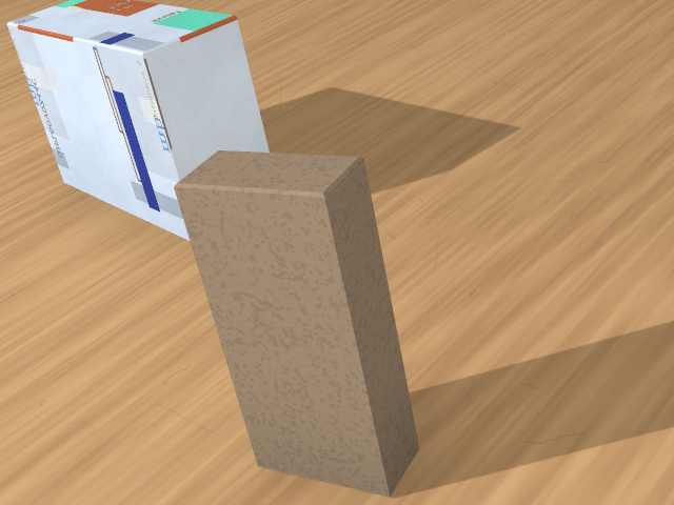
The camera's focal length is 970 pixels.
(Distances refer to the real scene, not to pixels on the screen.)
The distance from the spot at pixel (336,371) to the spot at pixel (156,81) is 188 mm.
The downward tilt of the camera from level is 29°.
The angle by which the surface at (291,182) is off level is 0°.
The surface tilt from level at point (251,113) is 90°.
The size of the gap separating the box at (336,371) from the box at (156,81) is 143 mm.
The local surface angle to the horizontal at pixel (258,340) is 90°.
